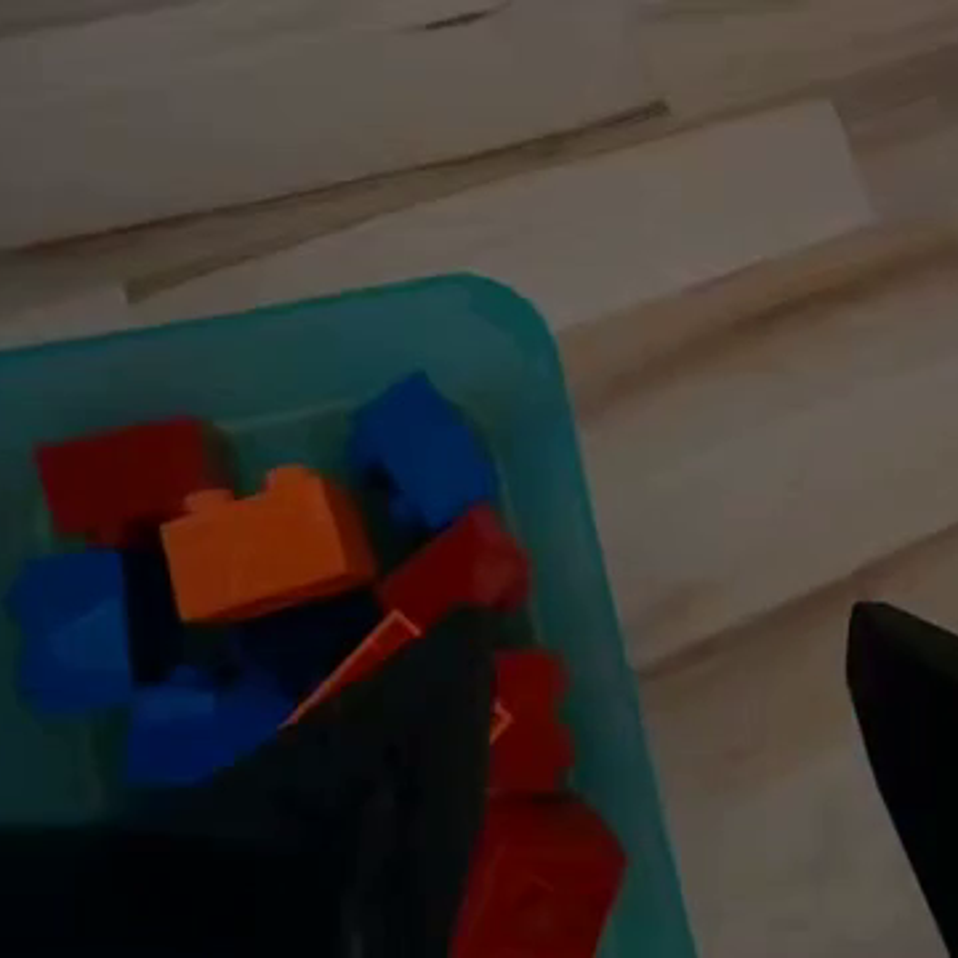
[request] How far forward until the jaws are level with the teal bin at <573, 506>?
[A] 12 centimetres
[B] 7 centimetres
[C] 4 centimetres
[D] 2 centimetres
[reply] [B]
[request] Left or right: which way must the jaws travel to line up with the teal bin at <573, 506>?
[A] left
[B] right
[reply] [A]
